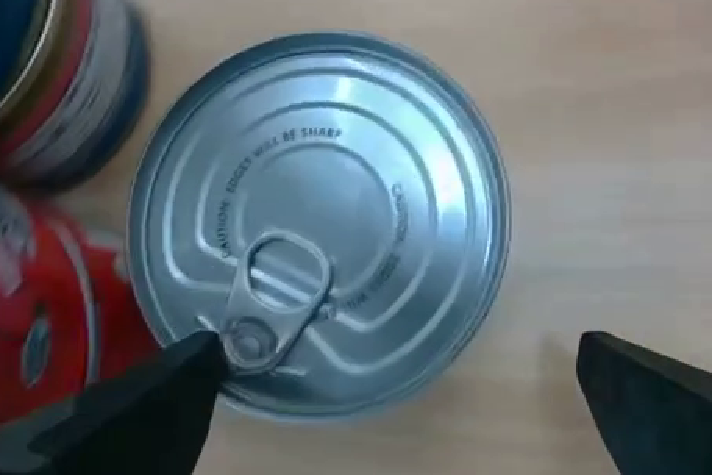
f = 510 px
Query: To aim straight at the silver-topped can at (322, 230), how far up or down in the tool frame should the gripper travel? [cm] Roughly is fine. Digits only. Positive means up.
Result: 3
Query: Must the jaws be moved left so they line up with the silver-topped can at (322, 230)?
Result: yes
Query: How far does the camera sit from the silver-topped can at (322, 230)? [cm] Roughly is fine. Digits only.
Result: 10
